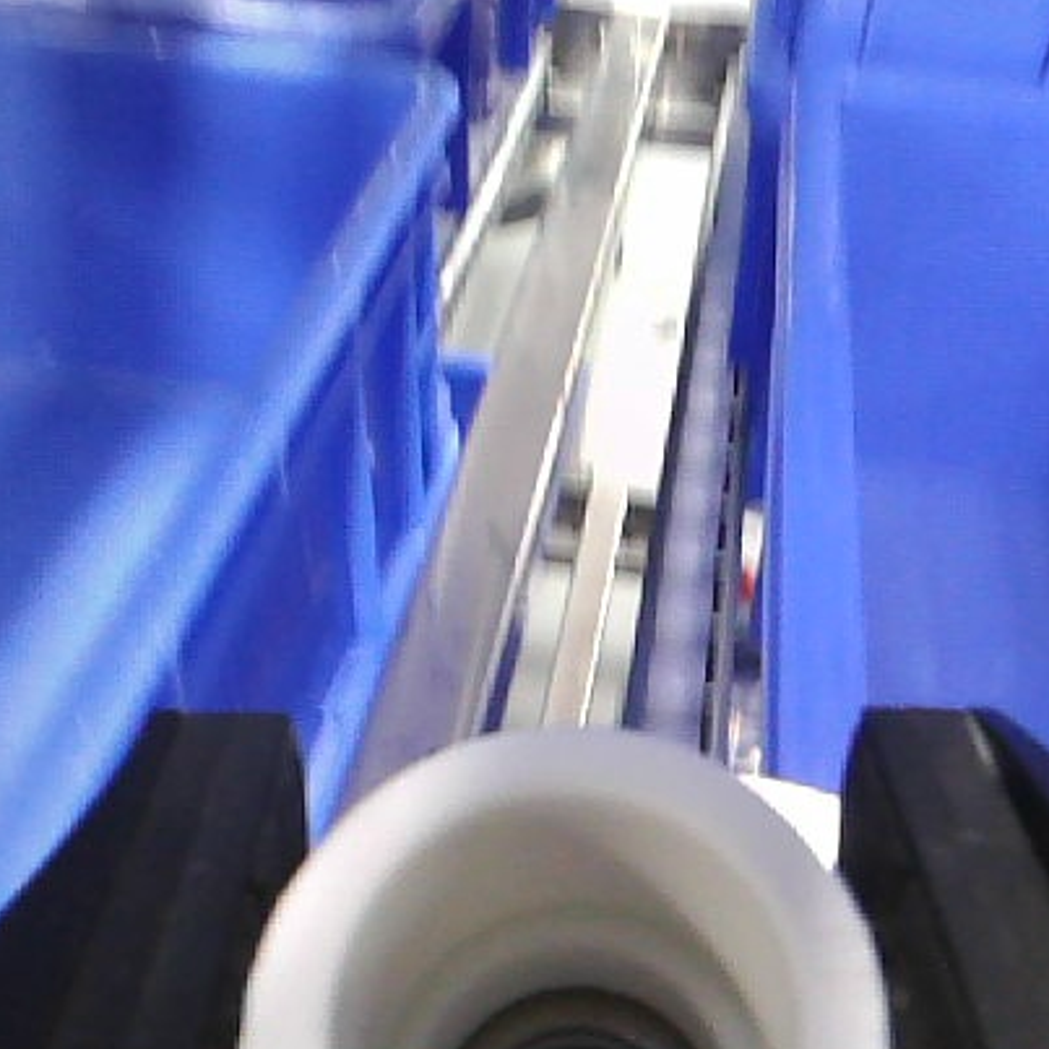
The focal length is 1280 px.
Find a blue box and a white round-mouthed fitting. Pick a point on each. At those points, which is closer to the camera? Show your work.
Blue box: at (100, 430), depth ≈ 55.2 cm
White round-mouthed fitting: at (524, 865), depth ≈ 10.1 cm
Depths: 10.1 < 55.2
Closer to the camera: white round-mouthed fitting
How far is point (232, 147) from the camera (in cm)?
51.6
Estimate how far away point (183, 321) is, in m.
0.563
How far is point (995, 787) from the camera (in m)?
0.098
